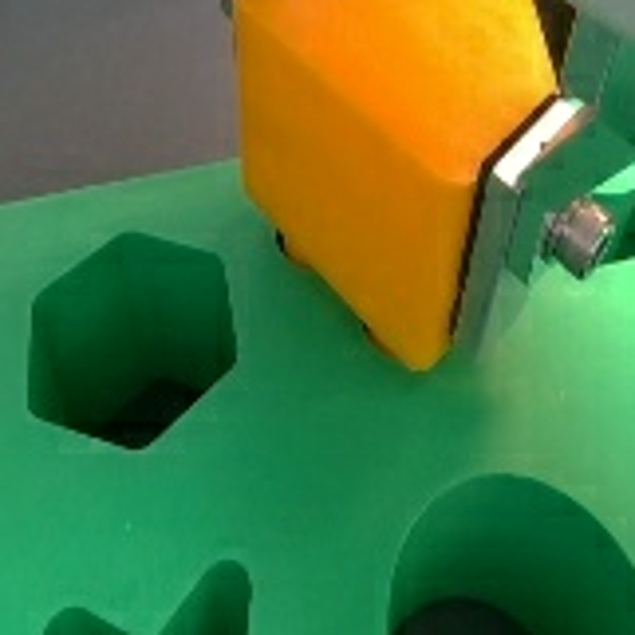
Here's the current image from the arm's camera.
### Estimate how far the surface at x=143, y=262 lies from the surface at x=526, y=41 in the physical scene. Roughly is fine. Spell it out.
four inches

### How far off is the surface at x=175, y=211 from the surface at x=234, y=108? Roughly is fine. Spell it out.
five inches

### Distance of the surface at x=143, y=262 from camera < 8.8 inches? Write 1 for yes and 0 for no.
1

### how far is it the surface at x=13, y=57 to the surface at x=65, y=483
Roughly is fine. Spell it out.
nine inches

